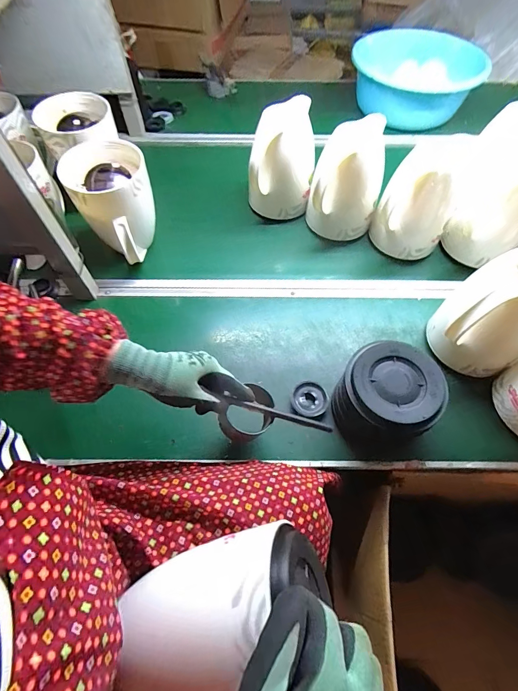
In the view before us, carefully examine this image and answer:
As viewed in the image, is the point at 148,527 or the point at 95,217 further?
the point at 95,217

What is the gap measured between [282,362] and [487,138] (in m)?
0.65

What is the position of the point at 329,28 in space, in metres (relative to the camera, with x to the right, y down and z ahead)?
(0.421, -1.899, 2.066)

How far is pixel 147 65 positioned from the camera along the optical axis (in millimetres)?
1159

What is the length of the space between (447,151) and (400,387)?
52.5cm

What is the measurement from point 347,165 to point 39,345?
62.1 cm

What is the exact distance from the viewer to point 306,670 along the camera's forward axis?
0.22 metres

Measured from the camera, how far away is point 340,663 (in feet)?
0.73

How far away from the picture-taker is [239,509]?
16.21 inches

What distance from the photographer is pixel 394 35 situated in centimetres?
100.2

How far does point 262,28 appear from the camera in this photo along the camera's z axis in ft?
4.06

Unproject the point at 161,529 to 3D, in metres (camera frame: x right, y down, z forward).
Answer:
(-0.115, 0.217, 0.406)

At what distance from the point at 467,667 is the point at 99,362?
100.1cm

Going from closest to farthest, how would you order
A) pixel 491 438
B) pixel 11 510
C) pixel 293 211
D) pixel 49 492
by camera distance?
pixel 11 510 < pixel 49 492 < pixel 491 438 < pixel 293 211

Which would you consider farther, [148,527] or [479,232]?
[479,232]

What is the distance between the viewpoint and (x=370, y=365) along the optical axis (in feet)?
1.74

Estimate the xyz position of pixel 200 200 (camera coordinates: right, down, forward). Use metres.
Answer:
(-0.151, -0.372, 0.882)

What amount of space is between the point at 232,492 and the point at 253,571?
0.14 metres

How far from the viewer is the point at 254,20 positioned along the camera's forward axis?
1.18 meters

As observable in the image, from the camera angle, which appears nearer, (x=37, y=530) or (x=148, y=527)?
(x=37, y=530)

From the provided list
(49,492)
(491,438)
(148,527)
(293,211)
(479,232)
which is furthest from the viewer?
(293,211)

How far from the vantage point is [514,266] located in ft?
1.74

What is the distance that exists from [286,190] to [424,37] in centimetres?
75.1
